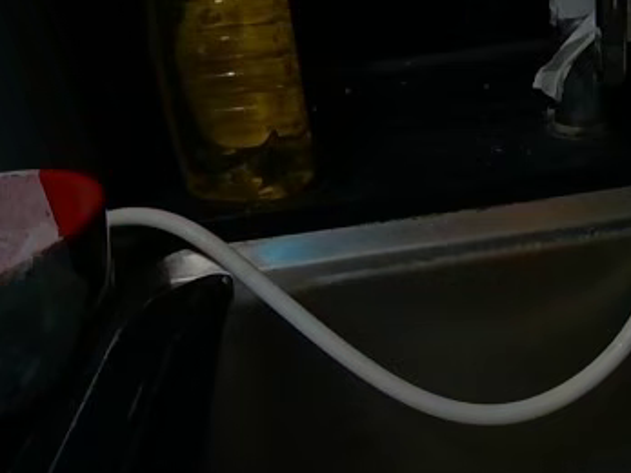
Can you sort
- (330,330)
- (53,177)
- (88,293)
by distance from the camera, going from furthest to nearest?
(330,330), (53,177), (88,293)

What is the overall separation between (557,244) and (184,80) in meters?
0.24

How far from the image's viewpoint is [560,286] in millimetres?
418

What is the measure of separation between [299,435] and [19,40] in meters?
0.26

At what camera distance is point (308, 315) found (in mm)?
403

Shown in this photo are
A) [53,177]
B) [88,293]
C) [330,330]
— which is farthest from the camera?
[330,330]

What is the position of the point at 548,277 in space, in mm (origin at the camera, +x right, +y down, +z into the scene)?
(133, 23, 416)

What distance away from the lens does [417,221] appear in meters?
0.42

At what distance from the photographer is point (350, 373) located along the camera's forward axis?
0.42m

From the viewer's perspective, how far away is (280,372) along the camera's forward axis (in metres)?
0.41

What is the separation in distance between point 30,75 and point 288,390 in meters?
0.22

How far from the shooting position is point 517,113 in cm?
48.5

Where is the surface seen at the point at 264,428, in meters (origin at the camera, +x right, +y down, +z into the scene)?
(-0.027, 0.103, 0.411)

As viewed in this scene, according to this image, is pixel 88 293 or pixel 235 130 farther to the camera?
pixel 235 130

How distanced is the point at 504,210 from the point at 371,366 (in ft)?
0.38

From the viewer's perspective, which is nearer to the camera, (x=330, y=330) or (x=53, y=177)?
(x=53, y=177)

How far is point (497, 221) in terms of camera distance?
0.42m

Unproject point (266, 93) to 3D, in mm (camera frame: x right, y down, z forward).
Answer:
(-30, -85, 437)

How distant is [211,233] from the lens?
41.9 centimetres

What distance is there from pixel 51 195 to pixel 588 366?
293 mm

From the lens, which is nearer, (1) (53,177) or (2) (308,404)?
(1) (53,177)

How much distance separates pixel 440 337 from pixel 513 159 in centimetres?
11.7

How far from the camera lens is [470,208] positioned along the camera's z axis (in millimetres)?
425
